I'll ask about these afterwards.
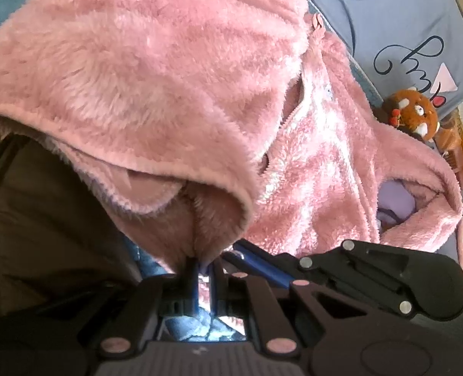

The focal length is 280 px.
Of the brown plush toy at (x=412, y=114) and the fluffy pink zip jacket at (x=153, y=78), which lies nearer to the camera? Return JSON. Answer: {"result": "fluffy pink zip jacket"}
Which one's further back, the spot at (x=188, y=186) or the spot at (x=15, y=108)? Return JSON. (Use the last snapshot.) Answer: {"result": "spot at (x=188, y=186)"}
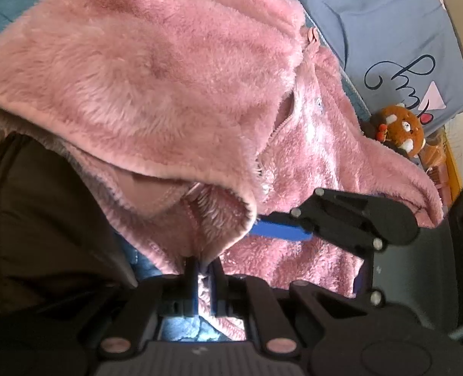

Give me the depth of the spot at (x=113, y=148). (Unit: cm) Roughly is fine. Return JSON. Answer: {"result_cm": 10}
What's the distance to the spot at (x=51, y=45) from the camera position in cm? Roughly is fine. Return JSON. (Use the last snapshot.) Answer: {"result_cm": 8}
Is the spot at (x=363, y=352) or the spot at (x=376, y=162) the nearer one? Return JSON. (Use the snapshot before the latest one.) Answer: {"result": "spot at (x=363, y=352)"}
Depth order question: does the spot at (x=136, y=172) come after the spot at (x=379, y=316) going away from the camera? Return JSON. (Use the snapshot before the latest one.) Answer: {"result": true}
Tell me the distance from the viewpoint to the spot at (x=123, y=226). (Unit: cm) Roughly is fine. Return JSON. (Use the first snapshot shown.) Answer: {"result_cm": 12}
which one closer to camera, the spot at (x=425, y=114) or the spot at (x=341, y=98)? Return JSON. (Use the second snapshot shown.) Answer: {"result": "spot at (x=341, y=98)"}
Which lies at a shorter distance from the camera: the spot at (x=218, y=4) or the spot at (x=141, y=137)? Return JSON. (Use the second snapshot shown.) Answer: {"result": "spot at (x=141, y=137)"}
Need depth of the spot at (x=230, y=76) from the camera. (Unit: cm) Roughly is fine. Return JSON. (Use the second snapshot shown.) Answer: {"result_cm": 22}
